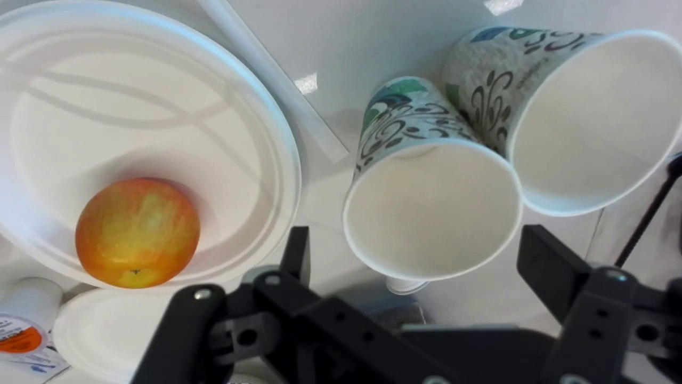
Under 0.5 m from the camera, the thin white strip at pixel <272, 74>?

Yes

I'd like the distance from the camera to the round red-and-yellow fruit at pixel <137, 232>. Measure in m.

0.249 m

How far into the scene is the round white plate at pixel <223, 118>, counting from the camera in m?

0.267 m

